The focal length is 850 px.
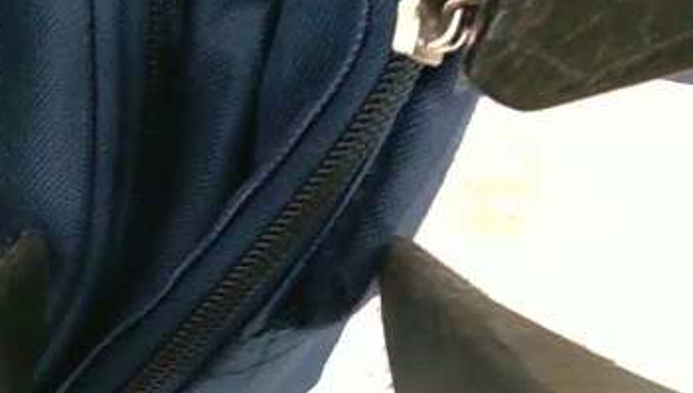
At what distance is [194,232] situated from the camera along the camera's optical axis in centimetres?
13.3

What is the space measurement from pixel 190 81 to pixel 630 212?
0.418 ft

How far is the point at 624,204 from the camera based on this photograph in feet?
0.707

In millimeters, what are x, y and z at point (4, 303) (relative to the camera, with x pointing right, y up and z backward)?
(-45, -14, -107)

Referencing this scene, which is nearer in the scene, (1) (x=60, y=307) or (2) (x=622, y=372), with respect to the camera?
(2) (x=622, y=372)

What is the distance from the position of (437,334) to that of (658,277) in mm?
129

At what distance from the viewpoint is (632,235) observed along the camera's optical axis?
217 millimetres

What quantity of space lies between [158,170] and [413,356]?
4.9 centimetres

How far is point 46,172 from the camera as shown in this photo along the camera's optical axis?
127mm

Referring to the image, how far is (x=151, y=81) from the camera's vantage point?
0.427 ft

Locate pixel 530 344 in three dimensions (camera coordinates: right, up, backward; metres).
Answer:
(0.020, -0.016, -0.098)

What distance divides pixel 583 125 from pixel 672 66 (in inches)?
4.46

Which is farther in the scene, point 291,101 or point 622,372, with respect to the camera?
point 291,101

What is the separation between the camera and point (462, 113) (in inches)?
5.51

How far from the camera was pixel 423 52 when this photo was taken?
0.368 ft

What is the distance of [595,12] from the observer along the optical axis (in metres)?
0.094

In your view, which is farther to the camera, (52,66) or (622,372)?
(52,66)

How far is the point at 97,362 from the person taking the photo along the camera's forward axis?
0.139 meters

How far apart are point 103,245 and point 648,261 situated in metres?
0.140

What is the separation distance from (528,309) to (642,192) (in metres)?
0.039

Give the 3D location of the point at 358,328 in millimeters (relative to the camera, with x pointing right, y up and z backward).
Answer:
(2, -33, -221)
